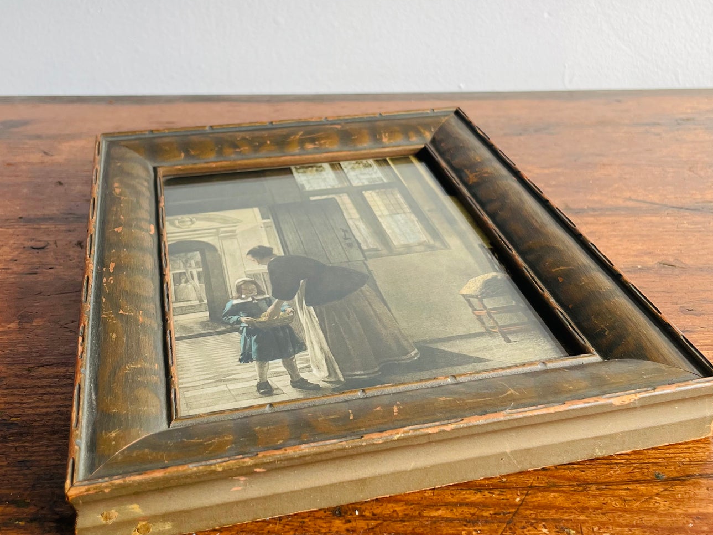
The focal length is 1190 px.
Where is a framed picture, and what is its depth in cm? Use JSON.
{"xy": [343, 328], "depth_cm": 41.8}
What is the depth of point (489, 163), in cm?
52.6
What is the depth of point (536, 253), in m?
0.46
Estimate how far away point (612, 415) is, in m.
0.39
